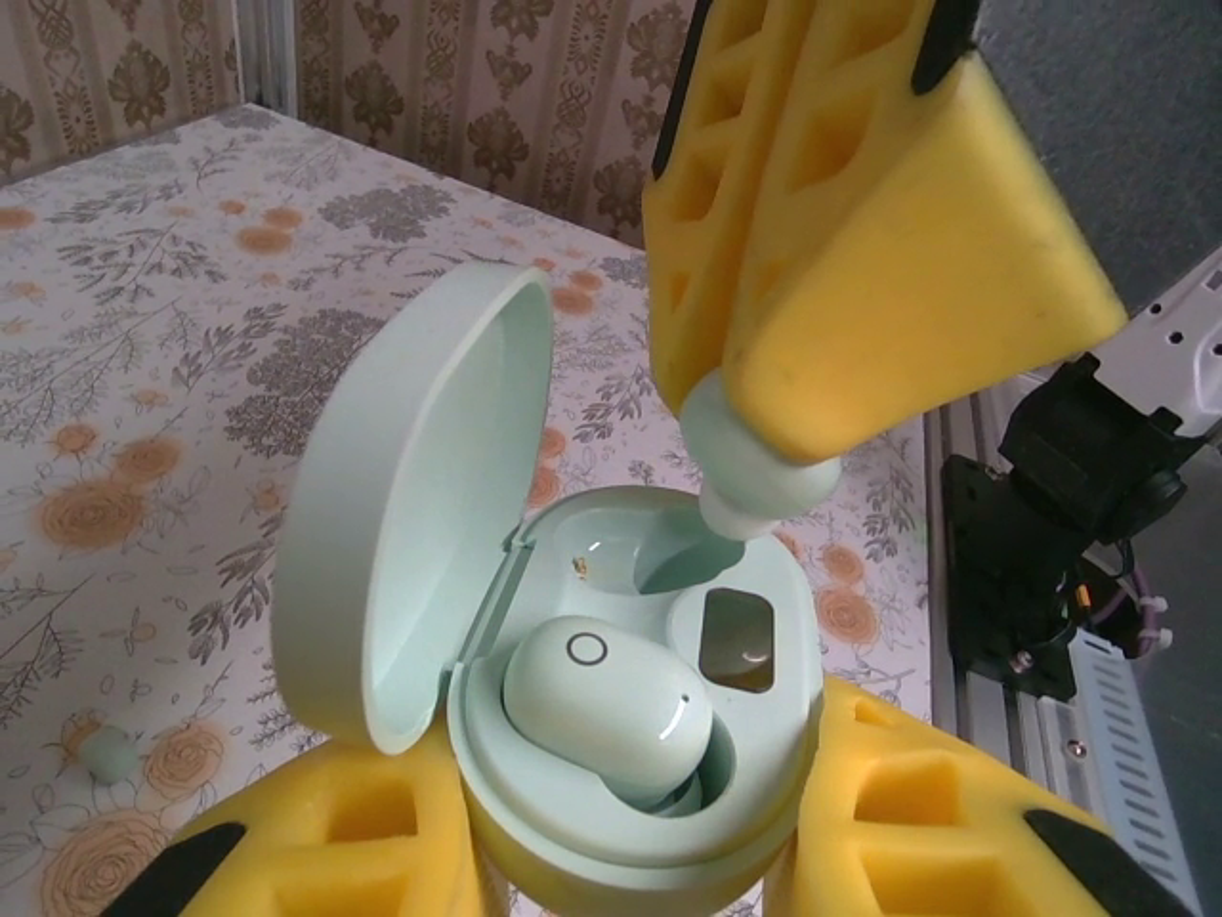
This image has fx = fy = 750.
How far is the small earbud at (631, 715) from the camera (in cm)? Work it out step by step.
Real size ≈ 2.0 cm
Opposite edges: (520, 644), (699, 758)
Size in the image = √((699 - 520)² + (758 - 644)²) = 212 px
Distance = focal length × real size / size in the image = 750 × 2.0 / 212 = 7.1 cm
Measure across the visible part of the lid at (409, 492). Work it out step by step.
Real size ≈ 4.7 cm
Opposite edges: (323, 730), (493, 264)
Size in the image = √((493 - 323)² + (730 - 264)²) = 496 px
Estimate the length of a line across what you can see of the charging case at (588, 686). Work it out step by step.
Real size ≈ 5.6 cm
Opposite edges: (332, 398), (758, 877)
Size in the image = √((758 - 332)² + (877 - 398)²) = 641 px
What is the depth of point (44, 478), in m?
0.367
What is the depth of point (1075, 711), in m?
0.421
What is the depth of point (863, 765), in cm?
6.8
